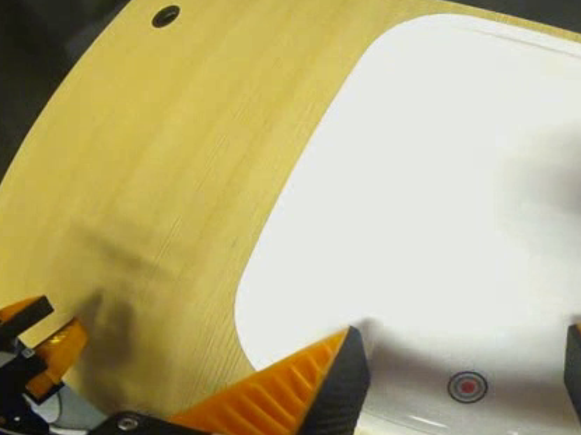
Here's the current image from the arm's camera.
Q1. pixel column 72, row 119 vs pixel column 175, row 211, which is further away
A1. That's pixel column 72, row 119.

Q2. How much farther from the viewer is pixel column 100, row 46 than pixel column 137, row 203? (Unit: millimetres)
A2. About 140 millimeters further away.

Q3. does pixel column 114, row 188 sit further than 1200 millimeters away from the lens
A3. no

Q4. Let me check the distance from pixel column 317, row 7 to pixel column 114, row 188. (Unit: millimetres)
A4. 413 millimeters

